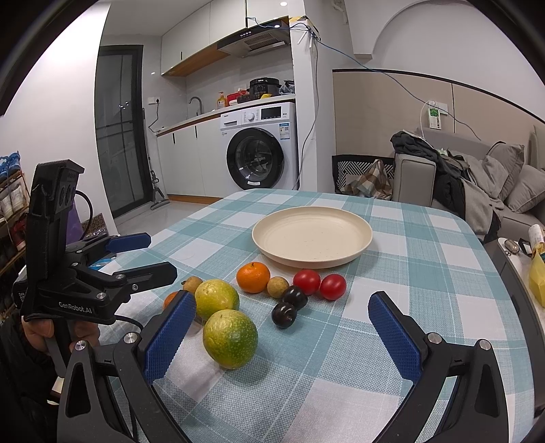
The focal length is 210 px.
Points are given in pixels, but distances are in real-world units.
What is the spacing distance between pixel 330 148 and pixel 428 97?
0.978m

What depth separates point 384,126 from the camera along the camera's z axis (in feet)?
4.487

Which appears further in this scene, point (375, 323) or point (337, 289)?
point (337, 289)

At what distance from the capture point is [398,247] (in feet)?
1.020

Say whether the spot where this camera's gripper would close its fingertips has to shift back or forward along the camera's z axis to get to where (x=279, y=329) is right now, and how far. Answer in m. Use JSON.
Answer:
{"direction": "forward", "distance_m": 0.068}

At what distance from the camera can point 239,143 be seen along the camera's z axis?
4.563ft

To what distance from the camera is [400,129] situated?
1.309 metres

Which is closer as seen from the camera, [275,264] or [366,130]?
[275,264]

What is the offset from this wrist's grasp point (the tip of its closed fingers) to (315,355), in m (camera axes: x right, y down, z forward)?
(0.029, 0.072, 0.037)

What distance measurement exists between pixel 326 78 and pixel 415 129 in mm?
794

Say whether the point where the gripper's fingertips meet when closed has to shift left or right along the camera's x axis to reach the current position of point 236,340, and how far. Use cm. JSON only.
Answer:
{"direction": "left", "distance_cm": 3.6}

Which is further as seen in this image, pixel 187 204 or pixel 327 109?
pixel 187 204

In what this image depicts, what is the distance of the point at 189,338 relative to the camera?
0.607ft

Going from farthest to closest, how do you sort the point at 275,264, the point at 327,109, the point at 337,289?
the point at 327,109 → the point at 275,264 → the point at 337,289

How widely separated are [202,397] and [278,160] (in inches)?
52.18

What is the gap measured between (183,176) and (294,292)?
7.211 feet

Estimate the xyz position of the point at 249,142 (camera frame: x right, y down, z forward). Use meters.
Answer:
(-0.243, -0.689, 1.422)

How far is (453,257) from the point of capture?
10.41 inches

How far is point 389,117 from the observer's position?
4.285ft

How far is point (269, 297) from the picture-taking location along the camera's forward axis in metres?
0.240

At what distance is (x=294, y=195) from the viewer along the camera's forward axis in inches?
23.19

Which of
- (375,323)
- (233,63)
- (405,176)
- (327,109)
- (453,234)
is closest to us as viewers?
(375,323)

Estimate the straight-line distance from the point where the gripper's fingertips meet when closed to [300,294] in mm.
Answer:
88

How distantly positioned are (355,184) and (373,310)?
1.616 meters

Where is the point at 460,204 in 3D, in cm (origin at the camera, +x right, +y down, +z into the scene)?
(85.6, -14.8, 72.4)

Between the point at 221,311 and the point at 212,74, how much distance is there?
2.657 meters

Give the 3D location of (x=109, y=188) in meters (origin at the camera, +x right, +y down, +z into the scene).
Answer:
(-1.873, -0.506, 1.642)
